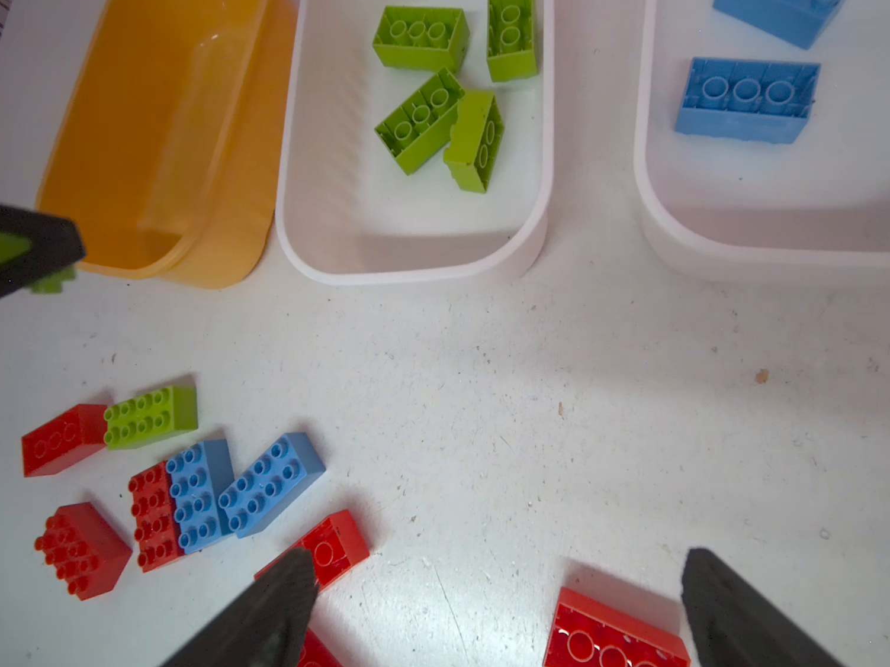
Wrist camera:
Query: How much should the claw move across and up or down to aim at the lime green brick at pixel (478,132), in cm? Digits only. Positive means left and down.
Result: (0.7, -8.6)
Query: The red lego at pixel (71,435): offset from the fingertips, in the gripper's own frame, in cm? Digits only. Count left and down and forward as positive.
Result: (33.0, 11.5, 19.1)
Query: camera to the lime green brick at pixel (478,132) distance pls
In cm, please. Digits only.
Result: 24.5
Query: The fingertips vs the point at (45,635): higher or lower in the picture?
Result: higher
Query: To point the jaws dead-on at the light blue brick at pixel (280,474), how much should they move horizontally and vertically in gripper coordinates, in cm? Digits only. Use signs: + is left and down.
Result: (13.4, 9.7)
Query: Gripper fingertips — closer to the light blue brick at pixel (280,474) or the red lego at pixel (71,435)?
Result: light blue brick
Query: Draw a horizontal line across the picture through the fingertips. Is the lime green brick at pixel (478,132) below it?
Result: no
